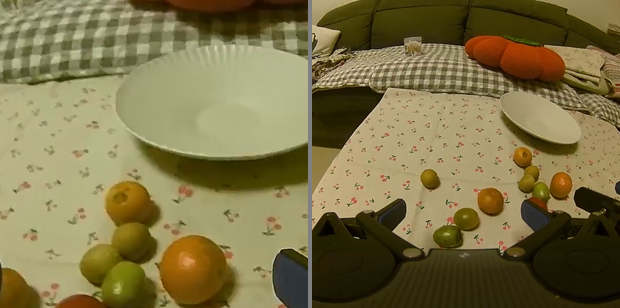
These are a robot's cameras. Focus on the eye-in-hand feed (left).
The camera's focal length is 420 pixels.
* **which nearer the checked blanket at <82, 31> or the white plate at <230, 103>:** white plate
* **the bright orange at <192, 269>_width (inches):** 1.6
* **spatial distance the bright orange at <192, 269> to the smaller orange fruit at <128, 202> (inches):** 3.3
* **the bright orange at <192, 269> or the smaller orange fruit at <128, 202> in front:** bright orange
